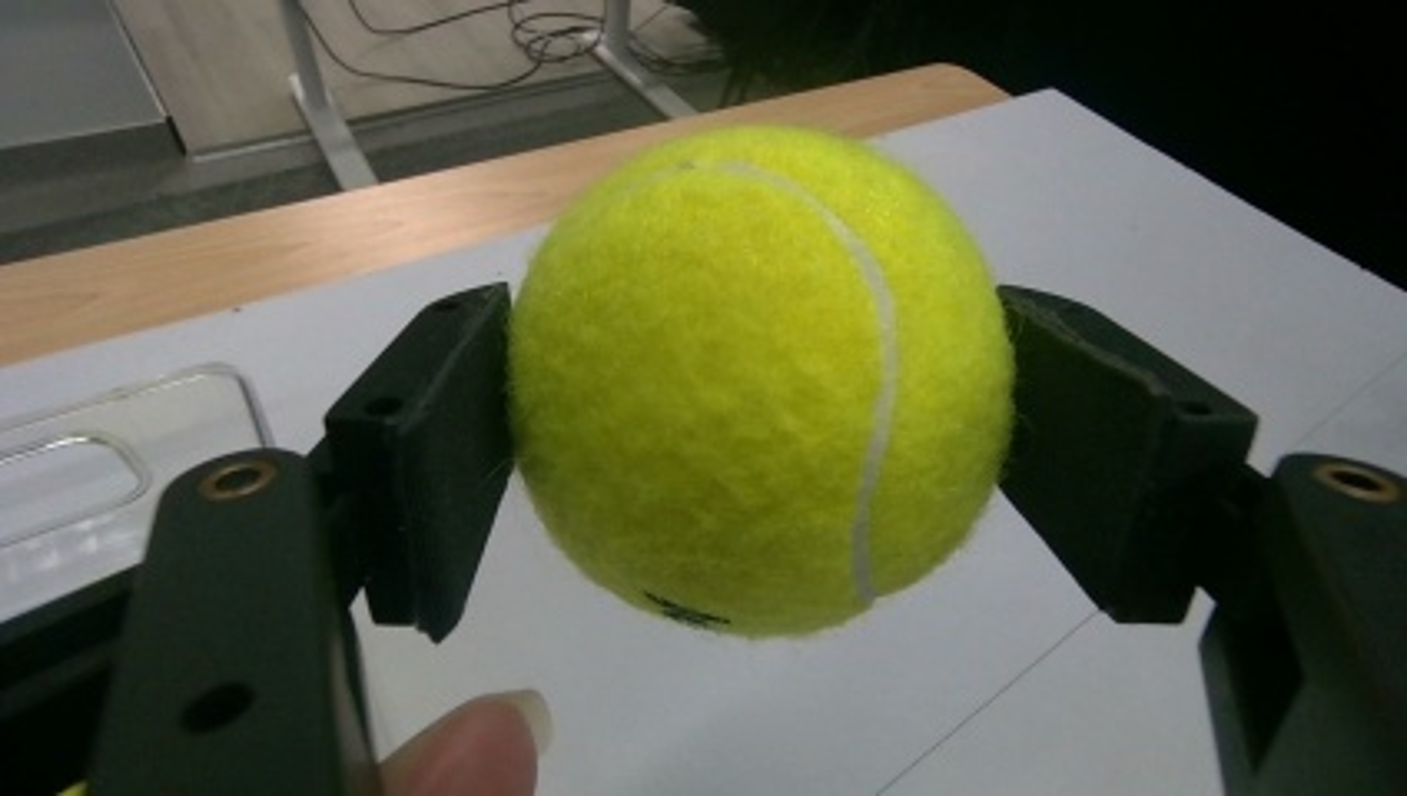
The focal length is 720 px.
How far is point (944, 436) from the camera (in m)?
0.09
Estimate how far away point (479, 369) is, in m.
0.09
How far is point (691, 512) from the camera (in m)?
0.09
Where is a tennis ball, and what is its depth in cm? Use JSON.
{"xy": [758, 346], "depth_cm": 8.0}
